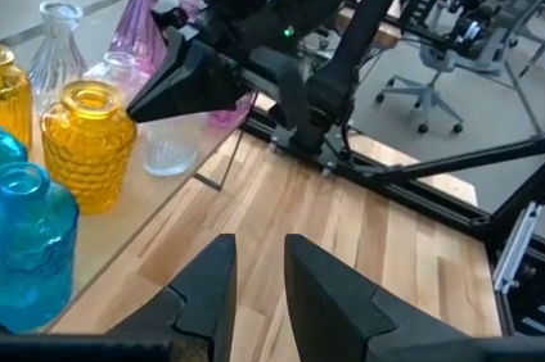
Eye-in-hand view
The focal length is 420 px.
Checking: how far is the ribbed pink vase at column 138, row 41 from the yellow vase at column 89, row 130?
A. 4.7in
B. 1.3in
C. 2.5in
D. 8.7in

D.

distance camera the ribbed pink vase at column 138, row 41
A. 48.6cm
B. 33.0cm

A.

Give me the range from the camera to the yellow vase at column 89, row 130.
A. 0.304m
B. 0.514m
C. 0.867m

A.

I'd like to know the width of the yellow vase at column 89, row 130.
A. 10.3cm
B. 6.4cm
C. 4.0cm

B.

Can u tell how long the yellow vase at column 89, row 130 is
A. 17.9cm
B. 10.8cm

B.

